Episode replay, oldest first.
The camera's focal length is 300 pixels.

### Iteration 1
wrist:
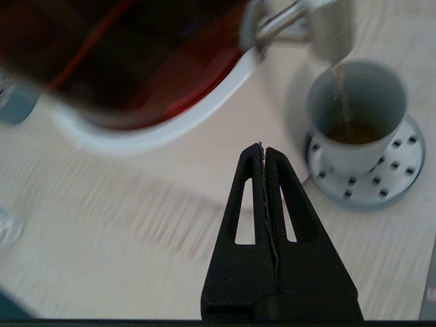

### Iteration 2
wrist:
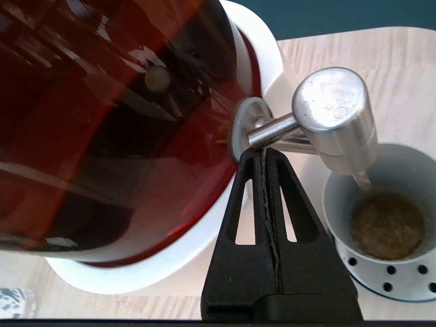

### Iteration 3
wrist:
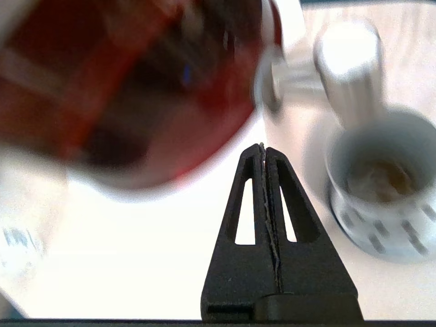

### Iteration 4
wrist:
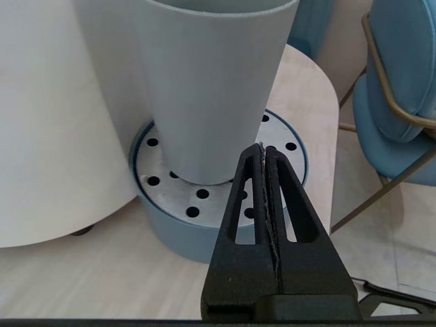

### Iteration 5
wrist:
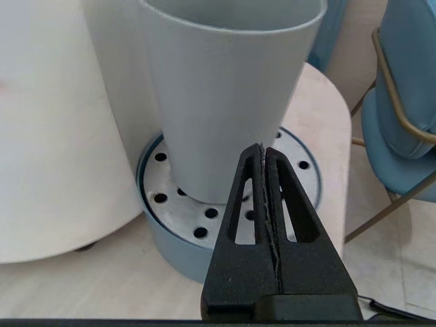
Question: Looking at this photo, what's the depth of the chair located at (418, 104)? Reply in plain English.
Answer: I'd estimate 58 cm.

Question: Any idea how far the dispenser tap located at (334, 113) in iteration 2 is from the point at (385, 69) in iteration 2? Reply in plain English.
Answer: Estimated: 35 cm.

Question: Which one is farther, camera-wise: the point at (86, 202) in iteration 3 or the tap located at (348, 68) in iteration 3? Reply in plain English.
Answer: The more distant is the point at (86, 202) in iteration 3.

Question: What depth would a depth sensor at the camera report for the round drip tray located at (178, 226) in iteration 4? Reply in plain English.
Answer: I'd say 18 cm.

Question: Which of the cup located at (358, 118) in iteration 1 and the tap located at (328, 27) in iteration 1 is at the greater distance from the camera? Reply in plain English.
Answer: The more distant is the cup.

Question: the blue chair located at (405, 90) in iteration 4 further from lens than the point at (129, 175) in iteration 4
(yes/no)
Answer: Yes.

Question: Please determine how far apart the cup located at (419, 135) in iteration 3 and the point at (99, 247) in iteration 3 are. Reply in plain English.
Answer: roughly 50 cm

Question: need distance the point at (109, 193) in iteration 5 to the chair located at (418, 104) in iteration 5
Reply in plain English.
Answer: My estimate is 64 cm.

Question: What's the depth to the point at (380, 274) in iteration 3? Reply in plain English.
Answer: It's 30 cm away.

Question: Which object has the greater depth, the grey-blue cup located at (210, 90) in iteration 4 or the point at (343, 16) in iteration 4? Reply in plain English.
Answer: The point at (343, 16) in iteration 4 is more distant.

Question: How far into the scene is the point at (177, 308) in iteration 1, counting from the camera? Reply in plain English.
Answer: I'd estimate 39 cm.

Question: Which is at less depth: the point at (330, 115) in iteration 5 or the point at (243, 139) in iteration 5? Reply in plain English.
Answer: The point at (243, 139) in iteration 5 is in front.

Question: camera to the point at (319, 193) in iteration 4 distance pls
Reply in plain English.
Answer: 24 cm, roughly.

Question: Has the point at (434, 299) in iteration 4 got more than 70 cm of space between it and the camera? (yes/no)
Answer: Yes.

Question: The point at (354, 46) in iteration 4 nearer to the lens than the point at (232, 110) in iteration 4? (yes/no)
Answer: No.

